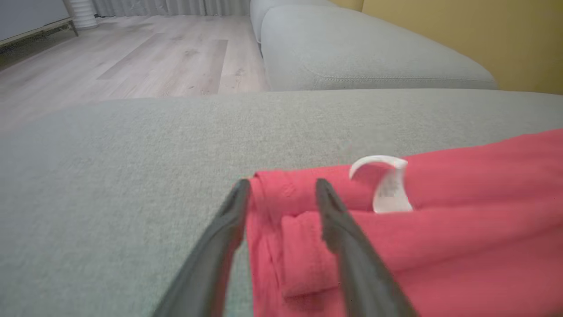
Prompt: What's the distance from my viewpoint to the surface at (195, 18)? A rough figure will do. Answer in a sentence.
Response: Along the camera's viewing axis, the surface at (195, 18) is 267 centimeters out.

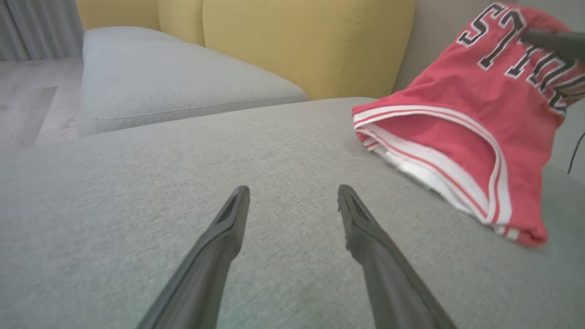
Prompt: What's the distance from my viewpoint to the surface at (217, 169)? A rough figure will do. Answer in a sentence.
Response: Along the camera's viewing axis, the surface at (217, 169) is 20 centimeters out.

